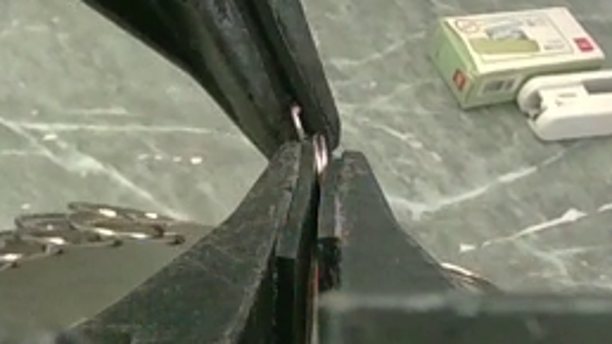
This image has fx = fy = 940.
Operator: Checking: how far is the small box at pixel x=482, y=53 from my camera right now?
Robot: 62.0 cm
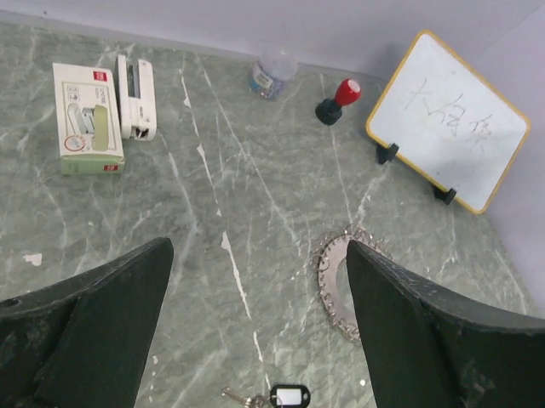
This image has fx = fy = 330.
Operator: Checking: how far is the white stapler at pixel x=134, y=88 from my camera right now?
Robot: 37.4 cm
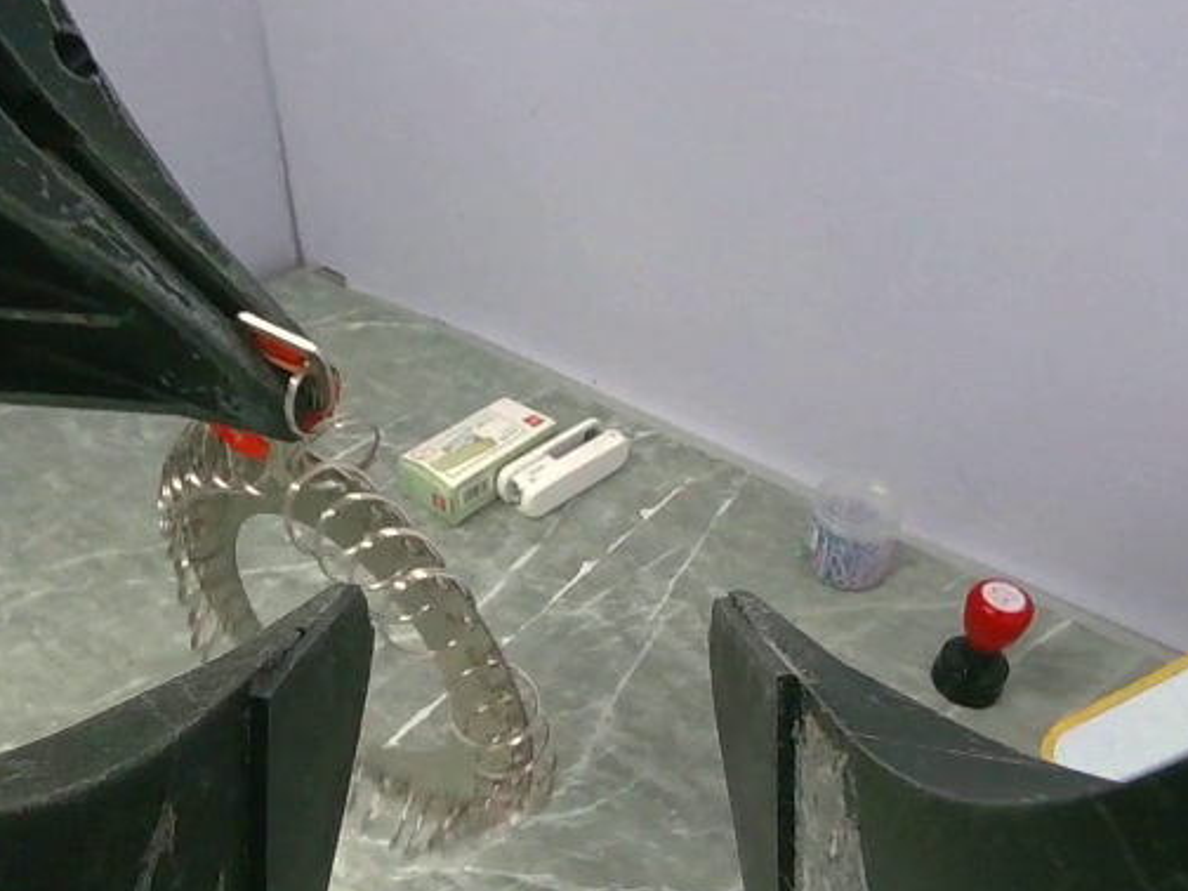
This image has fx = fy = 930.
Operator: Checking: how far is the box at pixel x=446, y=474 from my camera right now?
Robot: 64.5 cm
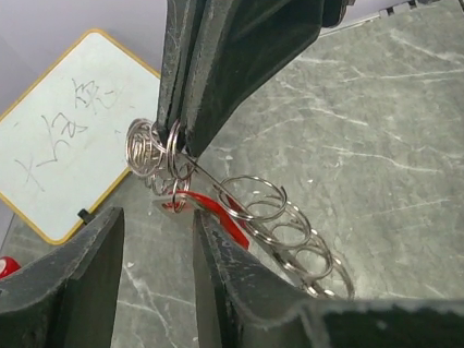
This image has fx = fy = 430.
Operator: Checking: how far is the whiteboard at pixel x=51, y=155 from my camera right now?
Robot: 63.9 cm
